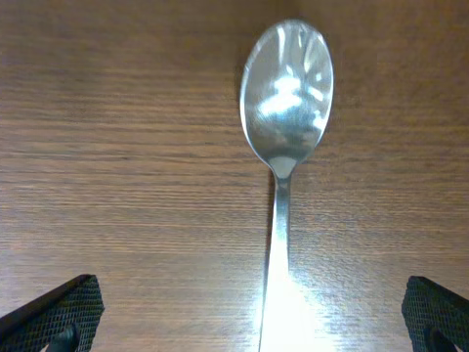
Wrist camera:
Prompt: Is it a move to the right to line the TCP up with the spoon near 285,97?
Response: yes

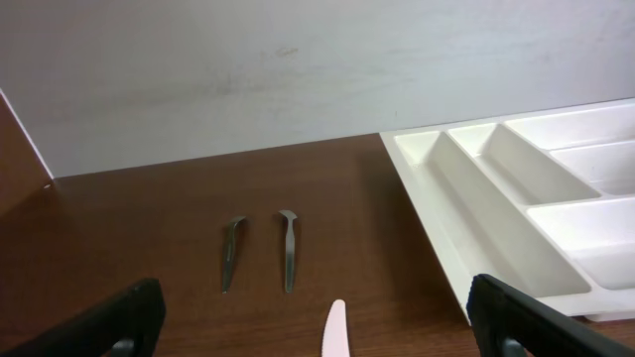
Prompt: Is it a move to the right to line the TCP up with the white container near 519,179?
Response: yes

